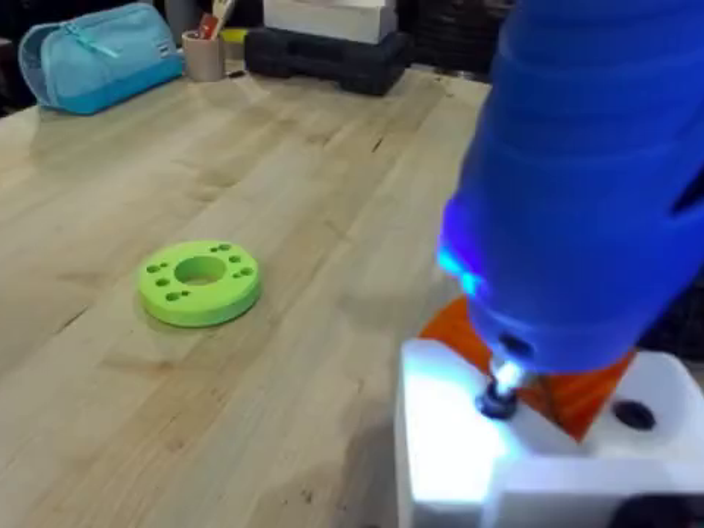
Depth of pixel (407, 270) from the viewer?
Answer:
Estimated at 46.7 cm.
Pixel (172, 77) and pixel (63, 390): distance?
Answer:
approx 59.3 cm
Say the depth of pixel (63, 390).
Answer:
The camera is 34.3 cm from pixel (63, 390).
